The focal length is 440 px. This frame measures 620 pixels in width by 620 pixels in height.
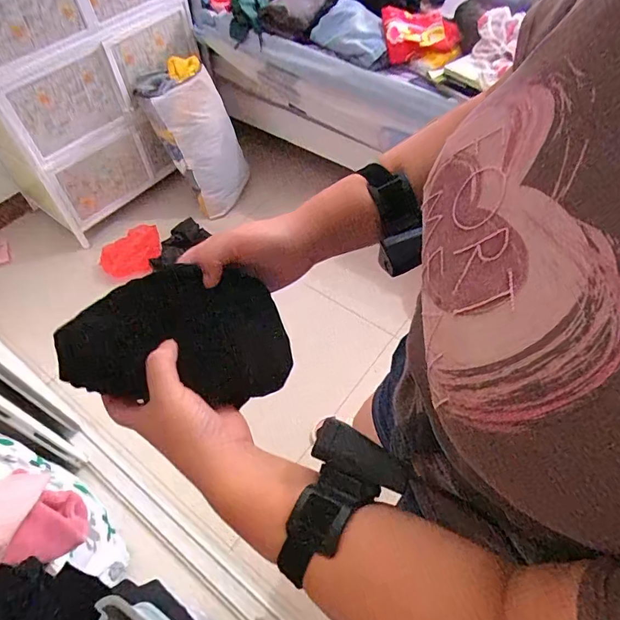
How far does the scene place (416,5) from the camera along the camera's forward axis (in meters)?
1.353

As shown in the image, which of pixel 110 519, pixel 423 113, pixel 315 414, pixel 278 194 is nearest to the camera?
pixel 110 519

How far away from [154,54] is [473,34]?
0.979 metres

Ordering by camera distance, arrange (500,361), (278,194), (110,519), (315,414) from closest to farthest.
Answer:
(500,361) < (110,519) < (315,414) < (278,194)

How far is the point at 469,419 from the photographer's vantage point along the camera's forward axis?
0.199 meters

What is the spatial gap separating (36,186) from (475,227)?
177.3cm

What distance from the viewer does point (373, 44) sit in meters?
1.246

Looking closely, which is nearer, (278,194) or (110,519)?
(110,519)

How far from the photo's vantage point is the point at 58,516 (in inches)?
20.20

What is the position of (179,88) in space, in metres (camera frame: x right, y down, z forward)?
(-0.405, -0.686, 1.371)

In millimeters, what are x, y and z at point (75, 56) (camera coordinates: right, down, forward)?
(-661, -716, 1250)

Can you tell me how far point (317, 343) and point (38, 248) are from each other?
1.096 meters

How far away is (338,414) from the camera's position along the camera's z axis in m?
1.290

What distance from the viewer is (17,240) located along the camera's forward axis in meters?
1.634

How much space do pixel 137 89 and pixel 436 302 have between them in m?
1.575

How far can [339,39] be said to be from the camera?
130.9cm

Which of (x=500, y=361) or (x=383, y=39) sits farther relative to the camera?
(x=383, y=39)

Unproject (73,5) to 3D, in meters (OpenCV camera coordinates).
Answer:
(-0.670, -0.864, 1.259)

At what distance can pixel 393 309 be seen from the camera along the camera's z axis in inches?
56.47

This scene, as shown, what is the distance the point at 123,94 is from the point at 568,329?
1.612m

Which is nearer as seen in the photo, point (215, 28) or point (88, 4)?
point (88, 4)

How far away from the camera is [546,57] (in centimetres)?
23.3

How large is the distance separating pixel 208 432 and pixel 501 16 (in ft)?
4.419
